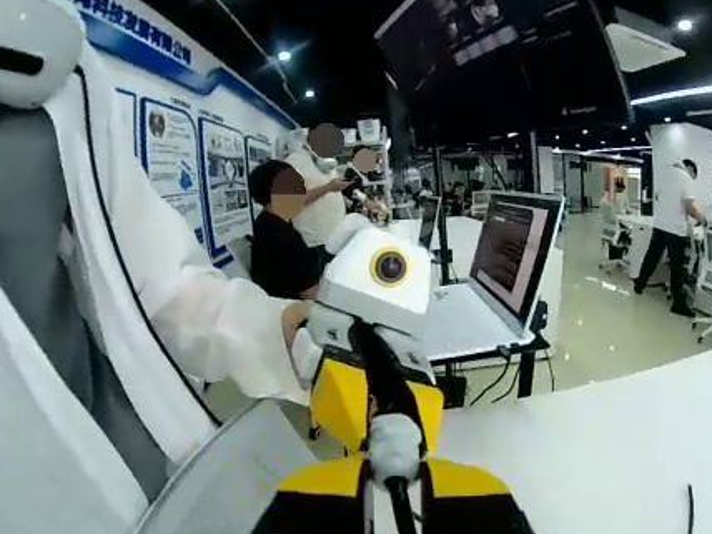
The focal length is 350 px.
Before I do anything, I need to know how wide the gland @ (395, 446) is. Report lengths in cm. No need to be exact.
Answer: 2 cm
